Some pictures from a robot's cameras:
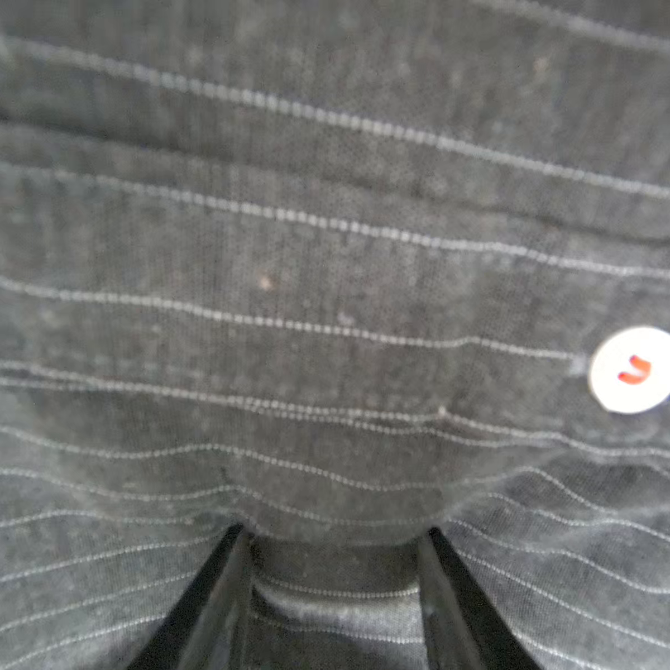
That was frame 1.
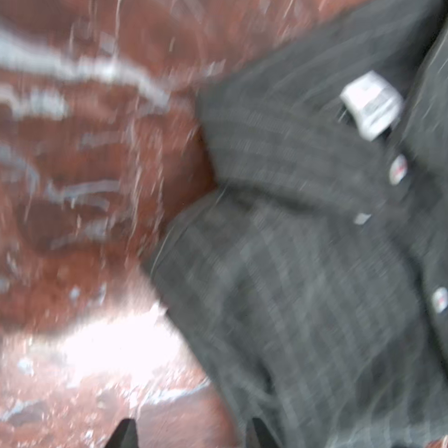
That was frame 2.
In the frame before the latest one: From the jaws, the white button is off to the right as seen in the photo.
